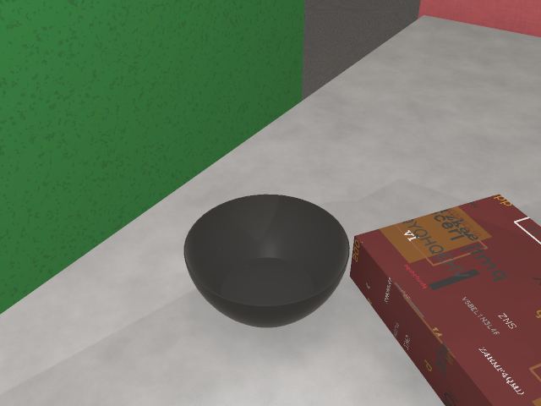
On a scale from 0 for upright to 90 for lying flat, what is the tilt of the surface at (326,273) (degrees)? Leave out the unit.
33
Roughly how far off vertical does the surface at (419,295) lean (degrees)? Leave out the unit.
90
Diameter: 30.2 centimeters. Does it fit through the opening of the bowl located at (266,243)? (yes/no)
no
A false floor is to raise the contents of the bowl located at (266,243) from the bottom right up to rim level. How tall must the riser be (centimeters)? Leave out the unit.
6.0
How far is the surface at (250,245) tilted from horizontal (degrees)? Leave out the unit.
55
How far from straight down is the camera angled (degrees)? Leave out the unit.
53
